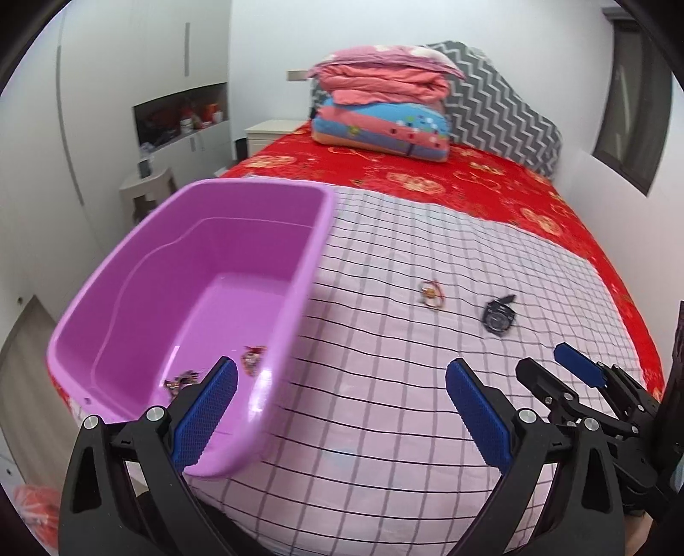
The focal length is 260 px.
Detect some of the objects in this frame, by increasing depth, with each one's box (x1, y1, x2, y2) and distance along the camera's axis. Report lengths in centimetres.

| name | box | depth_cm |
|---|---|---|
| purple plastic tub | [47, 178, 335, 477] | 45.0 |
| folded pink blanket | [318, 64, 449, 105] | 88.1 |
| red floral blanket | [222, 123, 664, 399] | 100.1 |
| white stool | [120, 167, 177, 228] | 114.8 |
| white nightstand | [245, 119, 305, 157] | 157.2 |
| white cabinet | [151, 121, 232, 188] | 166.2 |

